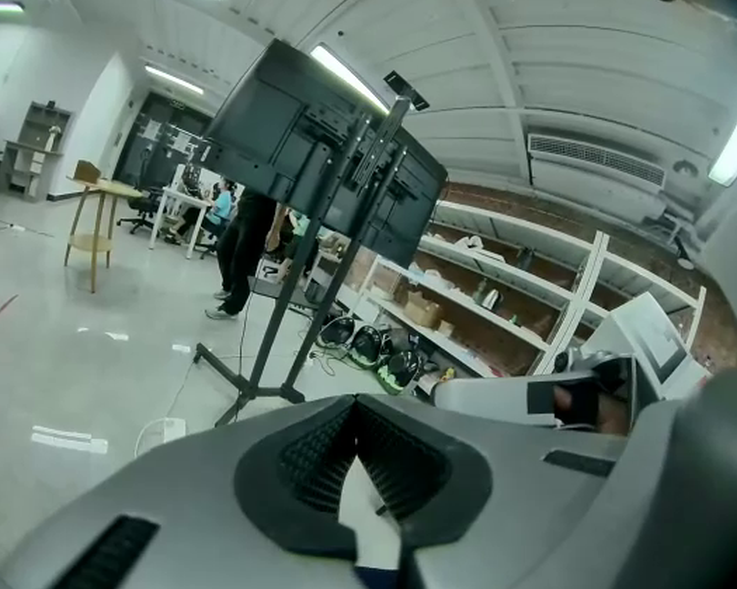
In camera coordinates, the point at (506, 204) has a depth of 2.318 meters.
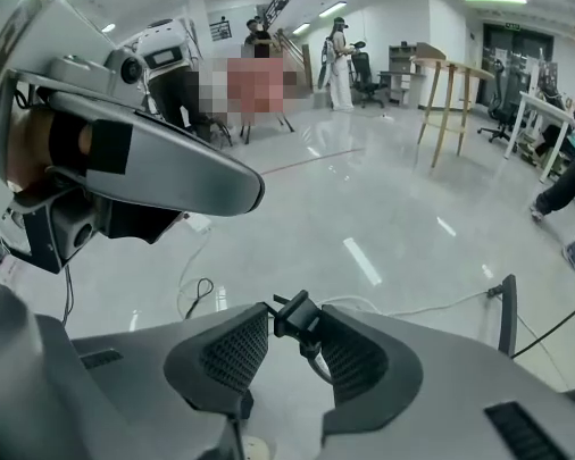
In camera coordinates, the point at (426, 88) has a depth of 2.074 meters.
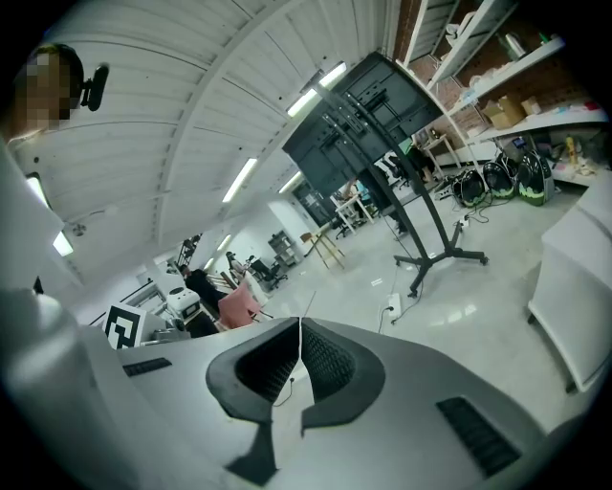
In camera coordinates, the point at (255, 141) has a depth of 2.491 meters.
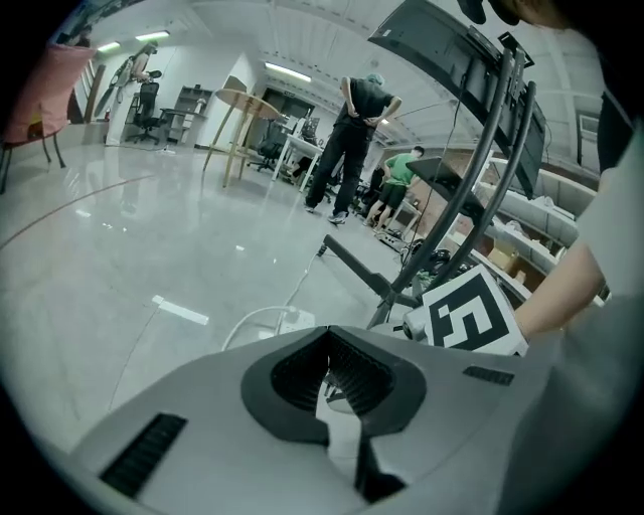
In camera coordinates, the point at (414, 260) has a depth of 0.517 meters.
